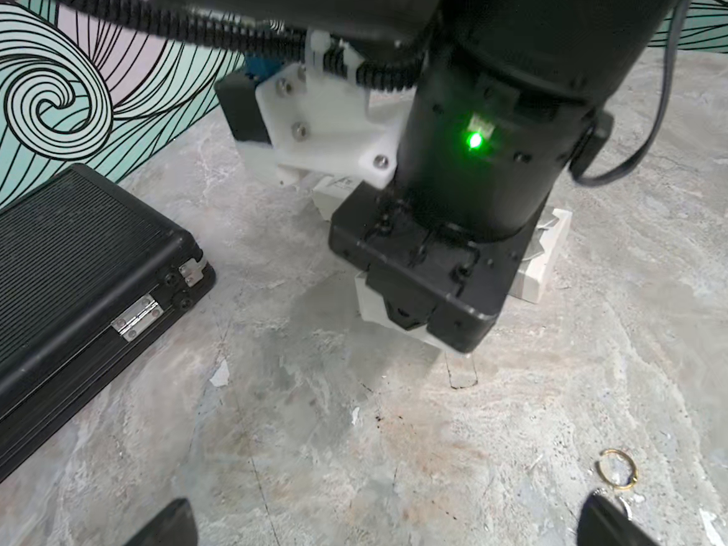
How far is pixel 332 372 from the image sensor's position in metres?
0.309

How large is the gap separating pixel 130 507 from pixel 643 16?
34.4cm

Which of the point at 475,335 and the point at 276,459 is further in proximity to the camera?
the point at 276,459

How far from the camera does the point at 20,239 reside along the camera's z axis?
37.6 cm

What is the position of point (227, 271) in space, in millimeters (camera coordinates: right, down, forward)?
(-125, -1, 396)

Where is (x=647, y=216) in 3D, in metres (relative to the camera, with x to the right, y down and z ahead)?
(0.239, -0.044, 0.338)

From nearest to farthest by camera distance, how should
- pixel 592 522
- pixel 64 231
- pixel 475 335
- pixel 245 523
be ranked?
pixel 592 522 → pixel 475 335 → pixel 245 523 → pixel 64 231

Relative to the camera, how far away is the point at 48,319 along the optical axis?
31.0 centimetres

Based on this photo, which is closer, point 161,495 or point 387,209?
point 387,209

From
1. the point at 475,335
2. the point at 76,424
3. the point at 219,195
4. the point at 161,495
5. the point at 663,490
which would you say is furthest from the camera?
the point at 219,195

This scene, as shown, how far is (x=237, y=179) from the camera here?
48.4cm

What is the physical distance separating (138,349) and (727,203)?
49.6 cm

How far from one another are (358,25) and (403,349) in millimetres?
246

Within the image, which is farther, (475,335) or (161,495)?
(161,495)

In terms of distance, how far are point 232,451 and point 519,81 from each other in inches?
10.82

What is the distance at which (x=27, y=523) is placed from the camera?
0.288 meters

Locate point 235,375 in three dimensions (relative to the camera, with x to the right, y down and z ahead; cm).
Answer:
(-9.7, 7.3, 32.4)

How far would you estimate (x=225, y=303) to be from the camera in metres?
0.371

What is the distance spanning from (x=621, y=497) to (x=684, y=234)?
20.9 cm

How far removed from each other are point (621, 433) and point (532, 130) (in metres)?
0.215

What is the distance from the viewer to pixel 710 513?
0.212 metres

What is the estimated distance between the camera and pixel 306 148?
17.4 centimetres

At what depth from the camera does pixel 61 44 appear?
1.584 feet
